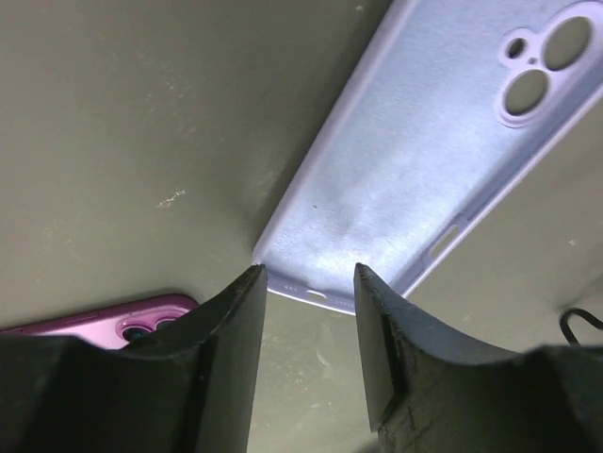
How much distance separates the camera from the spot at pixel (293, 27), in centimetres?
11.2 centimetres
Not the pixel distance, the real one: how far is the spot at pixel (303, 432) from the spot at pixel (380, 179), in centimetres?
23.8 centimetres
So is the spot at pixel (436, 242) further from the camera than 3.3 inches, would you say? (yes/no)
yes
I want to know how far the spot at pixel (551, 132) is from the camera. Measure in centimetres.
14.0 centimetres
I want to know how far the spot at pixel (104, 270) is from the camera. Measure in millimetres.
167 millimetres
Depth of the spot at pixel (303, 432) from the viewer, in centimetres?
29.4 centimetres
